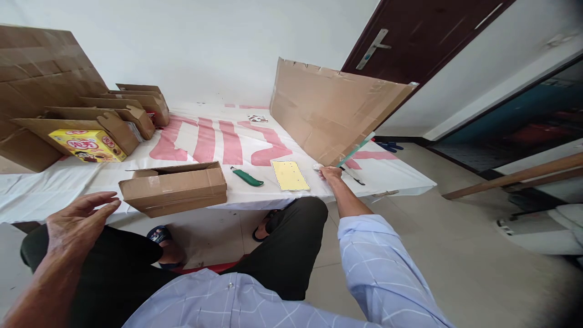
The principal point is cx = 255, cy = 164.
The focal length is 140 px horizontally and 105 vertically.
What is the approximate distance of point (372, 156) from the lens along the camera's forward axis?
0.800 m

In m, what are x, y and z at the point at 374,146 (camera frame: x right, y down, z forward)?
(0.745, -0.149, 0.898)

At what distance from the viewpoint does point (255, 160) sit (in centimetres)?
64.4

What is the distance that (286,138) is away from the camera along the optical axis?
32.70 inches

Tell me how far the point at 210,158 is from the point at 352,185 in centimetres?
61.8

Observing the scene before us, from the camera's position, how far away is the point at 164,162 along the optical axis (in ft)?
1.877

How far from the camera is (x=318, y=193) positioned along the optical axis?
1.759ft

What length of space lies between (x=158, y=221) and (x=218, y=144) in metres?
0.703

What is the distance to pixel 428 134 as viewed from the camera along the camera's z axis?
6.336 feet

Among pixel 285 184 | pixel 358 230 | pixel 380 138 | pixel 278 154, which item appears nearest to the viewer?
pixel 358 230

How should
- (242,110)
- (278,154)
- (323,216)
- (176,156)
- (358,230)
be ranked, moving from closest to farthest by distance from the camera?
1. (358,230)
2. (323,216)
3. (176,156)
4. (278,154)
5. (242,110)

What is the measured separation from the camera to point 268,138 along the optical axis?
2.632 feet

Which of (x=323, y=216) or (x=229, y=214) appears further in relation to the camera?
(x=229, y=214)

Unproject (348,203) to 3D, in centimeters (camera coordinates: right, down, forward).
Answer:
(25.3, 13.6, 38.7)

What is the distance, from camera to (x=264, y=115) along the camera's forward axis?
106.2 cm

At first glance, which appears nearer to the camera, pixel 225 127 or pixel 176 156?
pixel 176 156

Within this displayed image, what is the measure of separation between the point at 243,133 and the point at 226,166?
1.110 feet

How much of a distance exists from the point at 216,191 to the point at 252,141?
0.469 m

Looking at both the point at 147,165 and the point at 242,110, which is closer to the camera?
the point at 147,165

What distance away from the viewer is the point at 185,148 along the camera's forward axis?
66.3 cm

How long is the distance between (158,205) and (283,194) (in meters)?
0.377

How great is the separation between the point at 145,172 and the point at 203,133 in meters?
0.498

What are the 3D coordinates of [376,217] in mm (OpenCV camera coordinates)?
(271, 154, 321)
